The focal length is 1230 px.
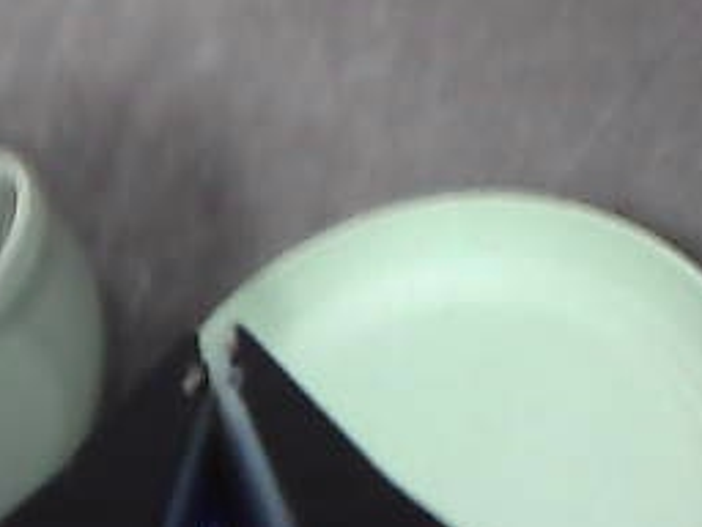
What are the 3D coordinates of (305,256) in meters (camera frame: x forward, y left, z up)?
(0.437, 0.016, 0.002)

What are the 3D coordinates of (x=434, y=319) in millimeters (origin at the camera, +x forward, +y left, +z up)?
(425, -28, -18)

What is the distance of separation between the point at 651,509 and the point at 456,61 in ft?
0.681

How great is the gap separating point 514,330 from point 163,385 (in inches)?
11.96

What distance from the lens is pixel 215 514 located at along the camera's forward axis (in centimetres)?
12.0

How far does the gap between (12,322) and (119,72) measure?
240mm

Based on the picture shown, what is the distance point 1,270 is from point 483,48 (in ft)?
0.779

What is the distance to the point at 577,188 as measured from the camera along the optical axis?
44.2 cm

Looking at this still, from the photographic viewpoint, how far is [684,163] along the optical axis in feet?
1.415

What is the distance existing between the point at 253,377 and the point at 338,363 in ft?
1.025

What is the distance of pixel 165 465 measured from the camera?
0.325ft

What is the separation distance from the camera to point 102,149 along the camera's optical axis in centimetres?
55.9

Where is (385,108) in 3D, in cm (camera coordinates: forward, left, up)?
(50.3, -1.4, 6.3)

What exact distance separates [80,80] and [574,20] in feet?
0.811

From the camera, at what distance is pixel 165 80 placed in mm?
572

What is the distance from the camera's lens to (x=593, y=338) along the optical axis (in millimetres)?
396

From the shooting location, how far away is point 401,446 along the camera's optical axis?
0.404 metres

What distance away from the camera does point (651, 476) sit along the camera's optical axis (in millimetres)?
367
